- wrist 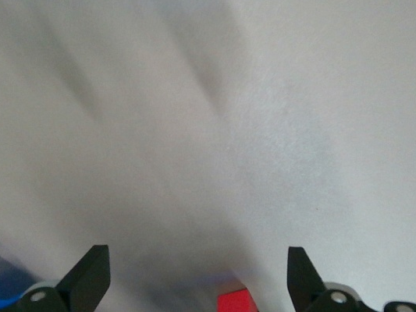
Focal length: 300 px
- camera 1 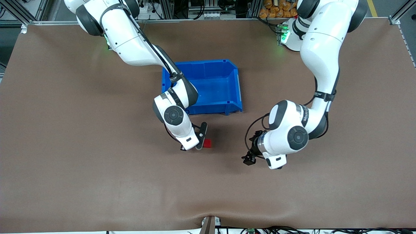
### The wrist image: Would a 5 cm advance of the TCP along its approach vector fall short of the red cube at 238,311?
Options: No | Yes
Yes

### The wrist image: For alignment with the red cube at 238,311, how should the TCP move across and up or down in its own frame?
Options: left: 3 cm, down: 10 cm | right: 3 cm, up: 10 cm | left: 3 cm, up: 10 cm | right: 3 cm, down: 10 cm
right: 3 cm, down: 10 cm

